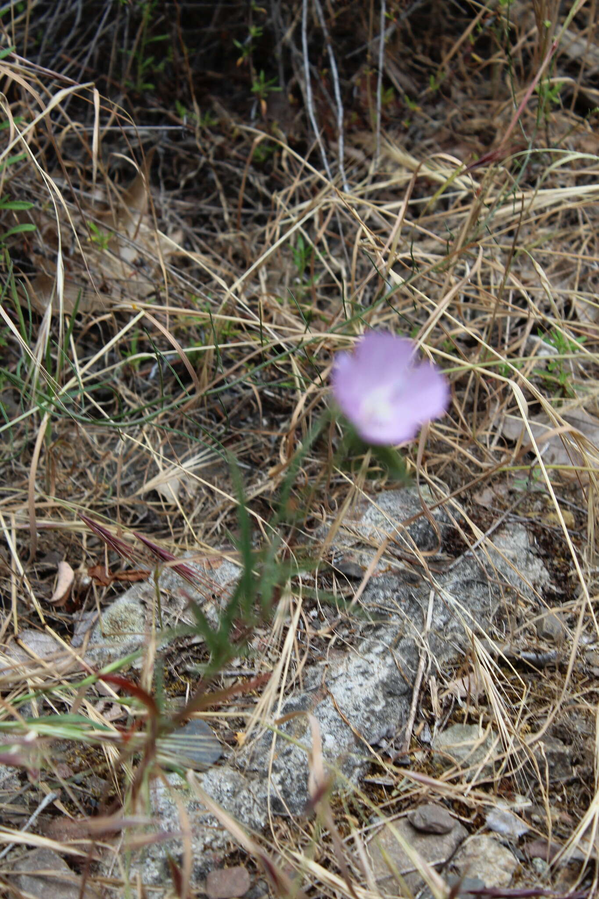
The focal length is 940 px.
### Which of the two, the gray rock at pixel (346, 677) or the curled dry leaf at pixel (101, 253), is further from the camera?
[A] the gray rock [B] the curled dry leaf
B

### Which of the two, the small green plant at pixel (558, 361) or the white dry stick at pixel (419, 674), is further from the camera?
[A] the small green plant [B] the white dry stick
A

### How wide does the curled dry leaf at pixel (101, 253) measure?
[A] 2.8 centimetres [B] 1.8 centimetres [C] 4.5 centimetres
C

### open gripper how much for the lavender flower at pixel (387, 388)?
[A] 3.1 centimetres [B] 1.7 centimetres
A

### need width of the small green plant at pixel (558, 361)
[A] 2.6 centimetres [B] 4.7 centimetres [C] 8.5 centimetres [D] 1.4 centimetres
A

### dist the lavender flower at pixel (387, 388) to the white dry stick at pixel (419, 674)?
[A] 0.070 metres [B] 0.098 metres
B

